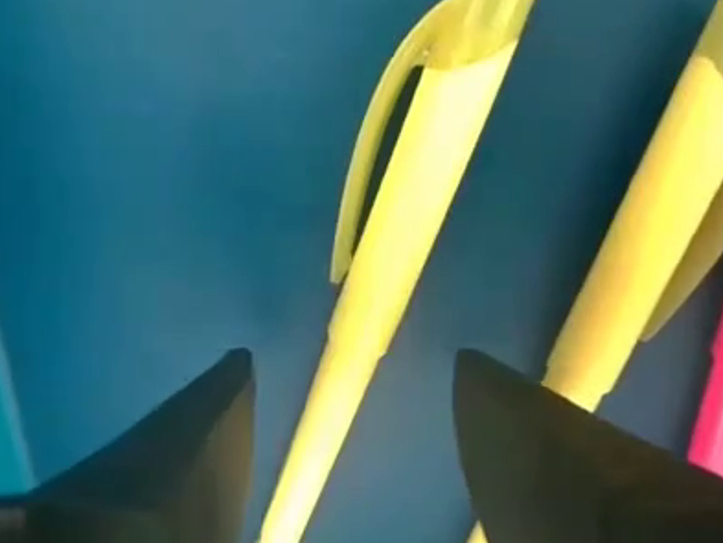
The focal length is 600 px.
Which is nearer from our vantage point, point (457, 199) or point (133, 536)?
point (133, 536)

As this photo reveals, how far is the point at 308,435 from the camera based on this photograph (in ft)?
0.39

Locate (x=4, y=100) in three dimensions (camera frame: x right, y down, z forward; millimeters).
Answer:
(-65, -31, 101)

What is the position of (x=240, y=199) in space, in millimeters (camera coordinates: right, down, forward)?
(-23, -13, 109)

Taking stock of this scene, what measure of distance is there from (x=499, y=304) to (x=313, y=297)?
0.04 meters

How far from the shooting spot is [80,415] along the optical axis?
13.3 centimetres

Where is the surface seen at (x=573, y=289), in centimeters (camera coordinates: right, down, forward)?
(3.8, 0.3, 11.3)

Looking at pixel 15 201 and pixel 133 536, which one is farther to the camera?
pixel 15 201

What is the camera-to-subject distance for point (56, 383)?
129mm

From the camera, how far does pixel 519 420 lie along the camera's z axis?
0.271 ft

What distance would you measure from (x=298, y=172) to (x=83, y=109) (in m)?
0.04

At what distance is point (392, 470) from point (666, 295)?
0.07 m

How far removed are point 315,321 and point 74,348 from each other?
5.4cm

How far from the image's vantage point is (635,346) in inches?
4.54

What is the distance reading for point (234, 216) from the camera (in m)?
0.11

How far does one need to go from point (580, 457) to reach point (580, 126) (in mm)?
55

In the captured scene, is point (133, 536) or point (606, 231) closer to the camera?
point (133, 536)

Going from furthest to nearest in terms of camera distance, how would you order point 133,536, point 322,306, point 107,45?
1. point 322,306
2. point 107,45
3. point 133,536

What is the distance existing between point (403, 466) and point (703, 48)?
95mm

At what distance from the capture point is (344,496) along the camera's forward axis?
138 mm

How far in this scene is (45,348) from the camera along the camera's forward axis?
125 mm

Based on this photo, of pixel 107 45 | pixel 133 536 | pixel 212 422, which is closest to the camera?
pixel 133 536

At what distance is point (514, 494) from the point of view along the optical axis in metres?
0.09
